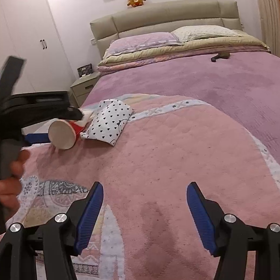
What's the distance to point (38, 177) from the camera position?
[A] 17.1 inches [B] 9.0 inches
B
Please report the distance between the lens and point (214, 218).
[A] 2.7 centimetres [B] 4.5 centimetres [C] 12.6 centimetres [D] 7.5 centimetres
D
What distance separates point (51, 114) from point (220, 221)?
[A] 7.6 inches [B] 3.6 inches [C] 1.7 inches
A
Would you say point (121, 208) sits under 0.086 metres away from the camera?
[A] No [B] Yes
A
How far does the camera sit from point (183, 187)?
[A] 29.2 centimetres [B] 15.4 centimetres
B
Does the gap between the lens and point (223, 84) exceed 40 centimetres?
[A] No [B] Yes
B
